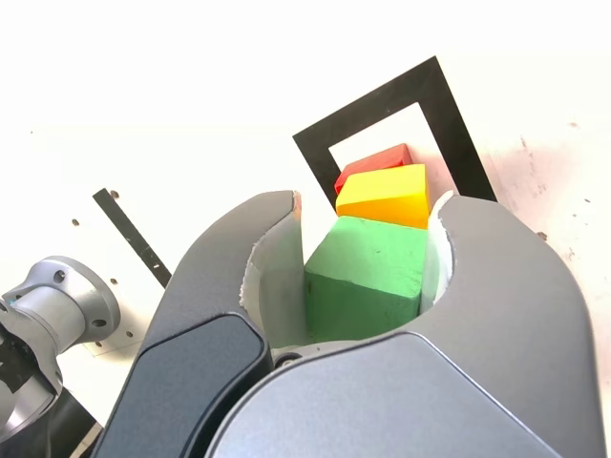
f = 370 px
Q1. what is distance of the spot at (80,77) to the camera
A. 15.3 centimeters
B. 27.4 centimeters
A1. B

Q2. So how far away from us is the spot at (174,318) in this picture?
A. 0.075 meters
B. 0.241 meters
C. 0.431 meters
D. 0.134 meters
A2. A

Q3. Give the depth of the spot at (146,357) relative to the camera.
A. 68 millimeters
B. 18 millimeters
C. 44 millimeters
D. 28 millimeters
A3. A

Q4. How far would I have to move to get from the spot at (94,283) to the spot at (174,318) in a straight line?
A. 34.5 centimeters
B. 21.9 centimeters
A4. A

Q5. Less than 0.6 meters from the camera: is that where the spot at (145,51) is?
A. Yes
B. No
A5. A

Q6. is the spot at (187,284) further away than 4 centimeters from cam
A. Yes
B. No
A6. A

